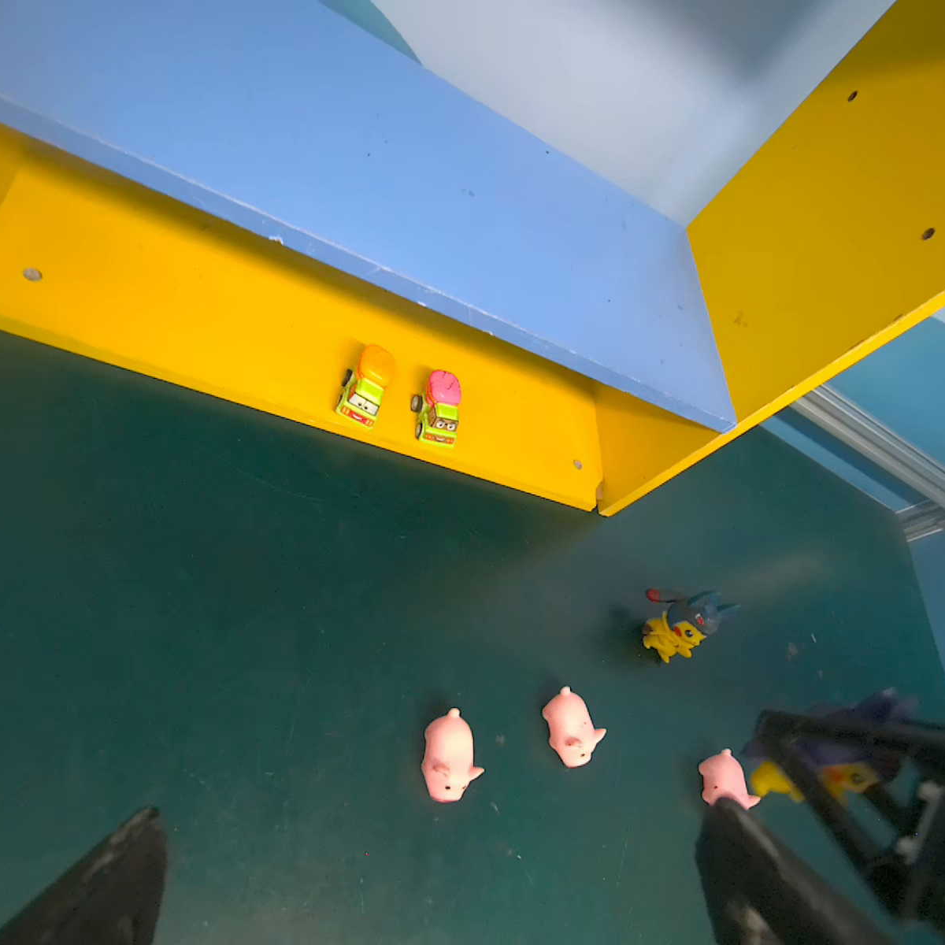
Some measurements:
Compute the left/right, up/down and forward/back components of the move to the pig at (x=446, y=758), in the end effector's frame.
right by 0.007 m, down by 0.175 m and forward by 0.157 m

